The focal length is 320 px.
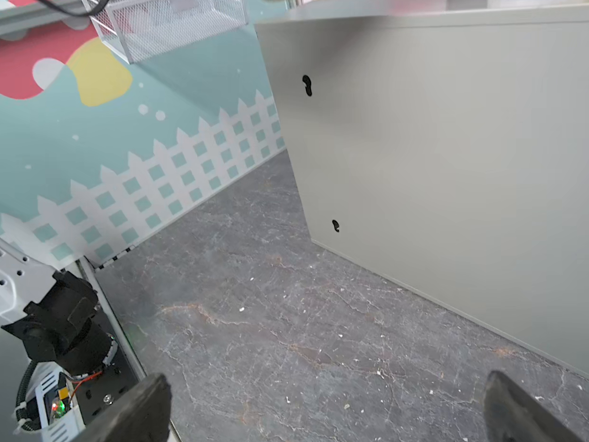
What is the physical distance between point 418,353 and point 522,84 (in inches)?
12.34

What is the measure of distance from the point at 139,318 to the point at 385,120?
509 millimetres

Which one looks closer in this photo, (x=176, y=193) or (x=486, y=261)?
(x=486, y=261)

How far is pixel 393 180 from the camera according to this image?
37.2 cm

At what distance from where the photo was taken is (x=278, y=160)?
2.915ft

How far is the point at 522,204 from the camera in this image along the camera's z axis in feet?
0.90

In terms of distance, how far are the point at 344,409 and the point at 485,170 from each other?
0.977ft

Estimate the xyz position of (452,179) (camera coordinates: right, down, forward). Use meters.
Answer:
(0.164, -0.040, 0.314)

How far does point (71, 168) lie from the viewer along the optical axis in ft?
2.30

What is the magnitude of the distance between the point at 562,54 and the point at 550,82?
0.02 metres

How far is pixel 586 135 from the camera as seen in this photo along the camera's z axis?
0.694 feet

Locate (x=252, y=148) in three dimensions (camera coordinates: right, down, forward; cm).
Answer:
(-11.7, -20.2, 95.4)

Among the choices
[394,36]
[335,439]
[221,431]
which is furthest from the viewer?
[221,431]

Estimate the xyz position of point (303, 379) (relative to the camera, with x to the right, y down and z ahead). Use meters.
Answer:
(0.014, 0.193, 0.421)

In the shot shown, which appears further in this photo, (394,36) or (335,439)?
(335,439)

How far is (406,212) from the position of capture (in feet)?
1.26

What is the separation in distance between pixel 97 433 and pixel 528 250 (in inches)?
13.86

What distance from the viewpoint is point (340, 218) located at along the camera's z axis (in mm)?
499

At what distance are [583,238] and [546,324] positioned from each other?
0.12 m

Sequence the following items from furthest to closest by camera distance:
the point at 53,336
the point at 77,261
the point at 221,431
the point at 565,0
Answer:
the point at 77,261 > the point at 53,336 > the point at 221,431 > the point at 565,0

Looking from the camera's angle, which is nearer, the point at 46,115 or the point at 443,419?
the point at 443,419

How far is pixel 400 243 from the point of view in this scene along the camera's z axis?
1.399ft

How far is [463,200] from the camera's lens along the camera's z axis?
12.47 inches
